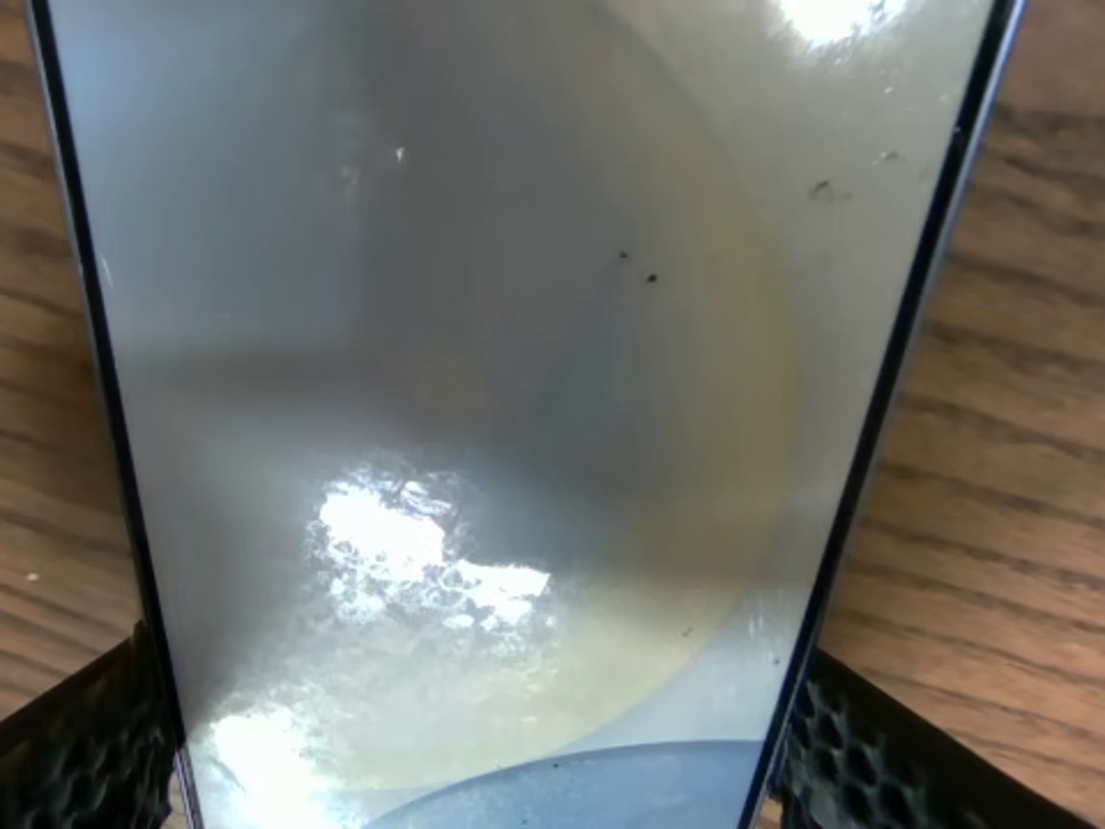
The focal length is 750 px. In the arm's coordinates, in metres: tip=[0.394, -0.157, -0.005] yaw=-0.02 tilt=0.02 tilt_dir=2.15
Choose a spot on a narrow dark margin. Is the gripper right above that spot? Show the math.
Narrow dark margin: at (997, 42)
Going straight down, the gripper lands at: (477, 680)
Offset right in the image ~ 0.044 m
Offset up in the image ~ 0.073 m
Image right, in the arm's axes = (cos(yaw), sin(yaw)) = (cos(-0.02), sin(-0.02)) = (1.000, -0.020)
Image up, in the arm's axes = (-sin(yaw), cos(yaw)) = (0.020, 1.000)
Move = offset right * image right + offset up * image up = 0.044 * (1.000, -0.020) + 0.073 * (0.020, 1.000) = (0.045, 0.072) m
New position = tip + move = (0.394, -0.157) + (0.045, 0.072) = (0.439, -0.085) m
Distance to move = sqrt(0.045**2 + 0.072**2) = 0.085 m
Lined up (within 0.02 m)? 0.085 >= 0.02, so no
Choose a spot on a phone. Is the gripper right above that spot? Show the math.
Phone: at (512, 242)
Going straight down, the gripper lands at: (477, 680)
Offset right in the image ~ 0.003 m
Offset up in the image ~ 0.056 m
Image right, in the arm's axes = (cos(yaw), sin(yaw)) = (cos(-0.02), sin(-0.02)) = (1.000, -0.020)
Image up, in the arm's axes = (-sin(yaw), cos(yaw)) = (0.020, 1.000)
Move = offset right * image right + offset up * image up = 0.003 * (1.000, -0.020) + 0.056 * (0.020, 1.000) = (0.004, 0.056) m
New position = tip + move = (0.394, -0.157) + (0.004, 0.056) = (0.398, -0.101) m
Distance to move = sqrt(0.004**2 + 0.056**2) = 0.056 m
Lined up (within 0.02 m)? 0.056 >= 0.02, so no
